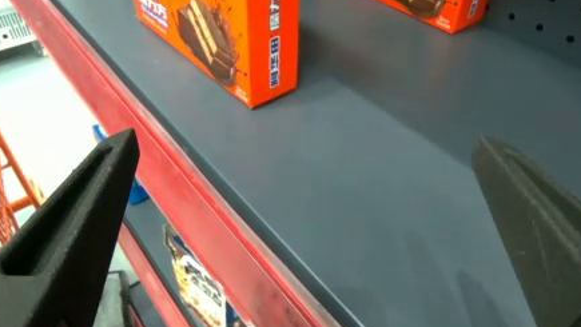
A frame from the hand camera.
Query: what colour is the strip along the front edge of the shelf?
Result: the strip along the front edge is red.
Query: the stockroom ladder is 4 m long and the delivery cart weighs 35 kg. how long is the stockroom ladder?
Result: the stockroom ladder is 4 m long.
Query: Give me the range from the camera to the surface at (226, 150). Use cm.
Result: Close to 29.0 centimetres.
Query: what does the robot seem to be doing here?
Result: picking or stocking store shelf items
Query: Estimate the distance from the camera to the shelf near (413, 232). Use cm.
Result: About 24.8 centimetres.
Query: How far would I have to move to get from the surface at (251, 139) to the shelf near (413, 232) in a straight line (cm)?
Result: My estimate is 12.1 centimetres.
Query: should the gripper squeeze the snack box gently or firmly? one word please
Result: gently
